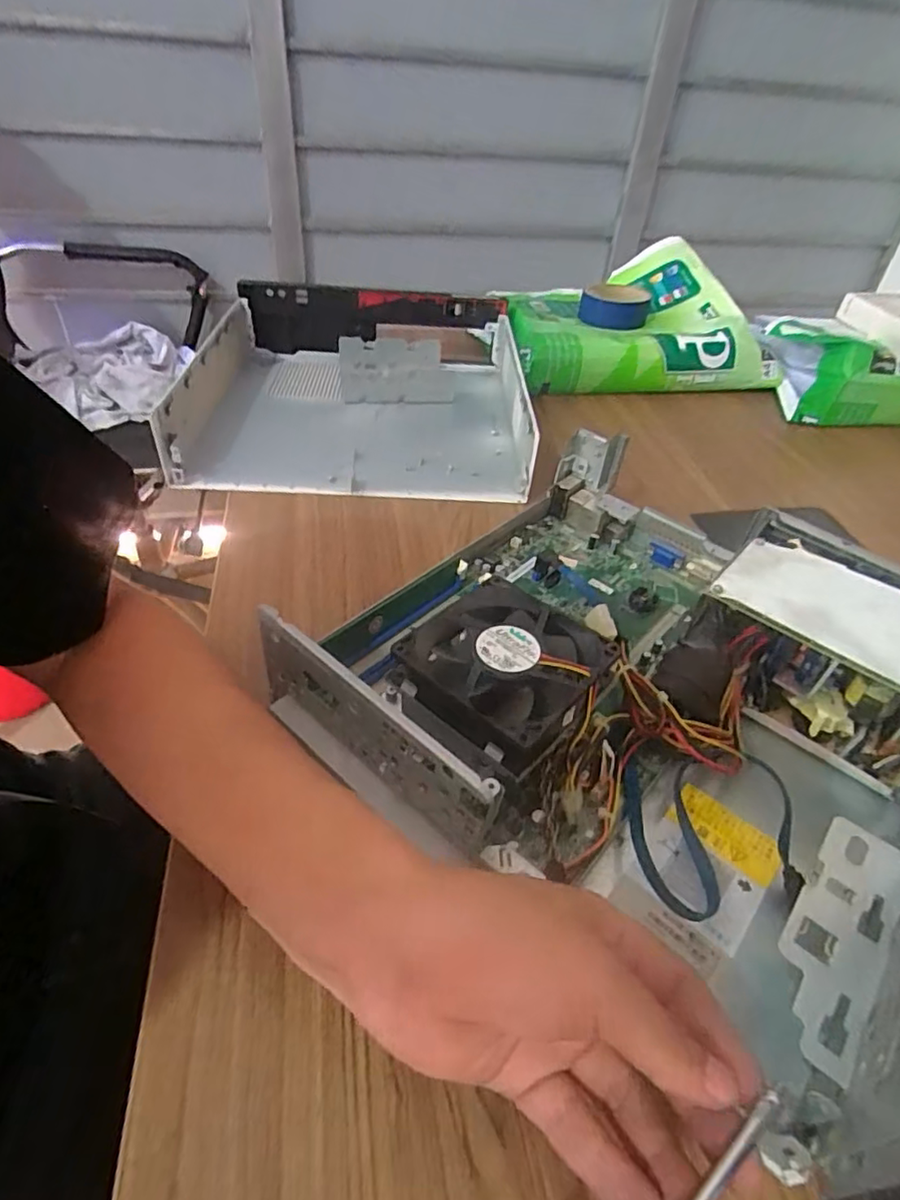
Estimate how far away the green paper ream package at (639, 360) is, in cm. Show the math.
Opposite edges: (508, 320), (744, 314)
Physical size ≈ 33.0 cm
Size in pixels = √((744 - 508)² + (320 - 314)²) = 236 px
Focal length ≈ 610 px
Depth = focal length × physical size / size in pixels = 610 × 33.0 / 236 = 85.3 cm
